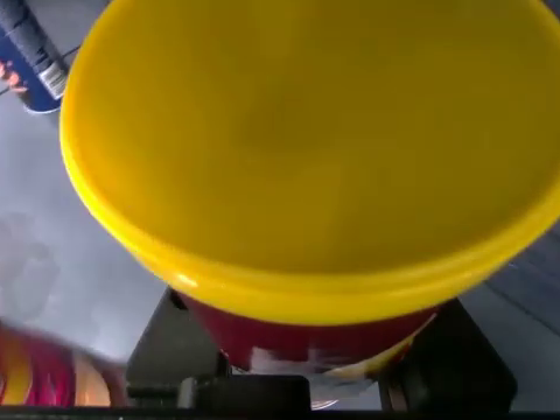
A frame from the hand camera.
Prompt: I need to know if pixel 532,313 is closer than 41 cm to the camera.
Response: Yes

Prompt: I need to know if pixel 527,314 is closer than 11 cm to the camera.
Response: No

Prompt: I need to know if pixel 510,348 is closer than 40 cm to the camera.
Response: Yes

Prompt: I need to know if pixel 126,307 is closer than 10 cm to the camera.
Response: No

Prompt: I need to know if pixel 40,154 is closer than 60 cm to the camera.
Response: Yes

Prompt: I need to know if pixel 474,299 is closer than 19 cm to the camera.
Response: No

